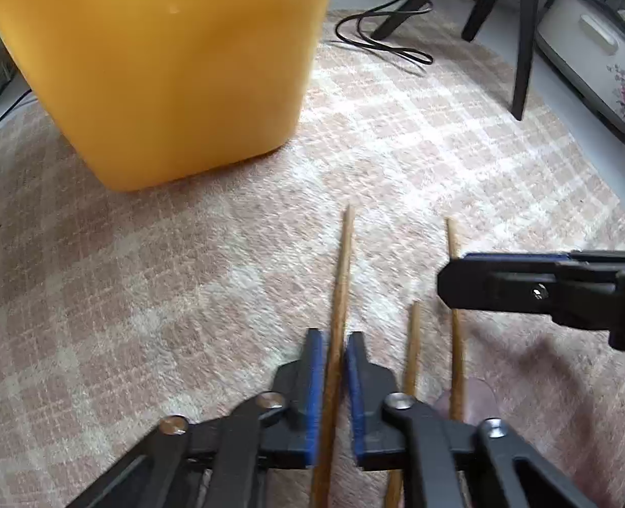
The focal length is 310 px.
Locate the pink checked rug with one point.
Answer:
[128, 271]

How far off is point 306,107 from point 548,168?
0.647ft

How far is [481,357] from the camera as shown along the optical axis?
0.428 ft

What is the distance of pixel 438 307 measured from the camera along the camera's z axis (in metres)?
0.139

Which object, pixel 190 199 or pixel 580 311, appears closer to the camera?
pixel 580 311

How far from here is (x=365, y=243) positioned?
147mm

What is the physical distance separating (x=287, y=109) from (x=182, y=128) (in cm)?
5.1

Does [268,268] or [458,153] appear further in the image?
[458,153]

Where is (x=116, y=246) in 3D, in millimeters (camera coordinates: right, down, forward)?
(-96, -4, 131)

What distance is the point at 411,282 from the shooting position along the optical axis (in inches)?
5.59

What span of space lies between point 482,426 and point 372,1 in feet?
1.359

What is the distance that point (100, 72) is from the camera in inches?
2.82

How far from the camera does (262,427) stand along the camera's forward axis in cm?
6.8

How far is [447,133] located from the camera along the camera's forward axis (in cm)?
18.8

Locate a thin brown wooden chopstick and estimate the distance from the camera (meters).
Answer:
(338, 296), 0.134 meters

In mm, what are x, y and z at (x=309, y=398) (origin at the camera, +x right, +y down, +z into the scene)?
(-1, 39, 78)

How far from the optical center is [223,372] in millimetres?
117

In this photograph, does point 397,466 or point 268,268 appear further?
point 268,268
